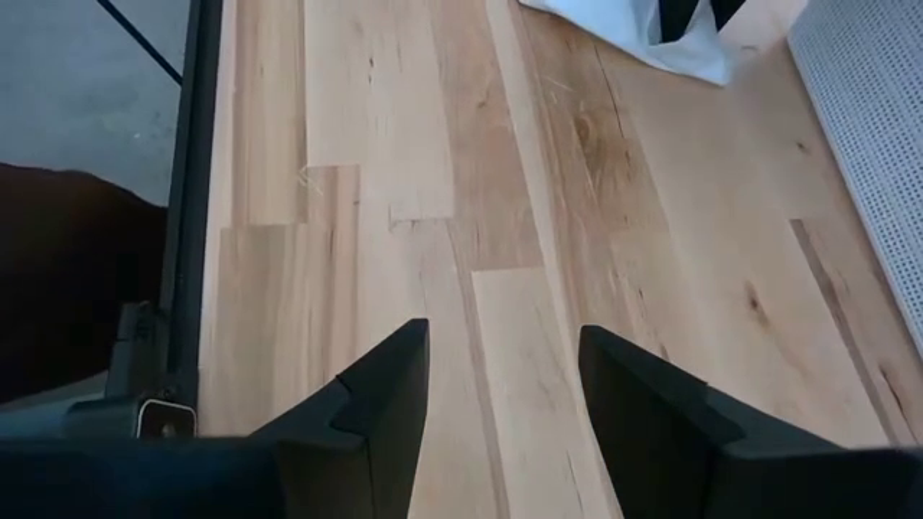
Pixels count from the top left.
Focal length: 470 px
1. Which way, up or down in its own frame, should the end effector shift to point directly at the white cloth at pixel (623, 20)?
up
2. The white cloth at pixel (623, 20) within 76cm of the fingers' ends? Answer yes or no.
yes
